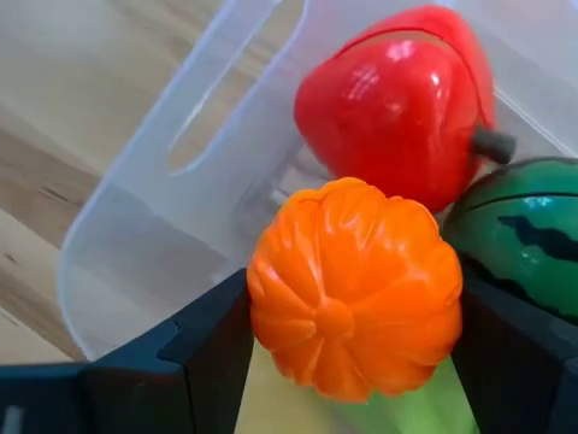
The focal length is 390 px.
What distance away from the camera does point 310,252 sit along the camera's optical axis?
0.269 ft

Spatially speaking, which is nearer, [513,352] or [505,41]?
[513,352]

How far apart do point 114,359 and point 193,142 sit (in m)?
0.13

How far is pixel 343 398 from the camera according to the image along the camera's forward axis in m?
0.08

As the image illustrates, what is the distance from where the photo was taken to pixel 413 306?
0.252 feet

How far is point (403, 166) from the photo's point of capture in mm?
102

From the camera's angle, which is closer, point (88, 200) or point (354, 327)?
point (354, 327)

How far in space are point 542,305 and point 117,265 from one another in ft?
0.57

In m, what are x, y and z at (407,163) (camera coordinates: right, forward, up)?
(0.031, 0.101, 0.014)

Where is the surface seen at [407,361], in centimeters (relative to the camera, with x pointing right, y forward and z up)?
(2.4, 7.9, -3.0)

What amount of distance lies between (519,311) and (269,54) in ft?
0.44

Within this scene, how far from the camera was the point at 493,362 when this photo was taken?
0.245ft

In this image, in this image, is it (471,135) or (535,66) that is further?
(535,66)

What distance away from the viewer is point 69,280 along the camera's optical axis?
0.645 feet

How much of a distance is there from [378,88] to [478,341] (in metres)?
0.07

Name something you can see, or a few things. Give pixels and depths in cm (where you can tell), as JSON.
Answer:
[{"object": "glossy red pepper", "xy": [399, 104], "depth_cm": 9.8}, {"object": "dark-striped green watermelon", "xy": [574, 247], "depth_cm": 8.2}, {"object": "clear tupperware", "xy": [158, 169]}, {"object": "orange ribbed pumpkin", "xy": [354, 286], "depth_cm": 7.9}]

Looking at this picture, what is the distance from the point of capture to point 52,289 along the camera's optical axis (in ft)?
0.66

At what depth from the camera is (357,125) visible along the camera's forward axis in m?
0.10
